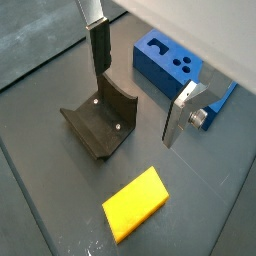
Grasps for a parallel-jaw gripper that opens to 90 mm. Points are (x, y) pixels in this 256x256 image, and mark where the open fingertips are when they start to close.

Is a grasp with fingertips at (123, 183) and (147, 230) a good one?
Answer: Yes

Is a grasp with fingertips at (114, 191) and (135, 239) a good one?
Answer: Yes

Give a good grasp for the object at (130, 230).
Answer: [[124, 182], [147, 230]]

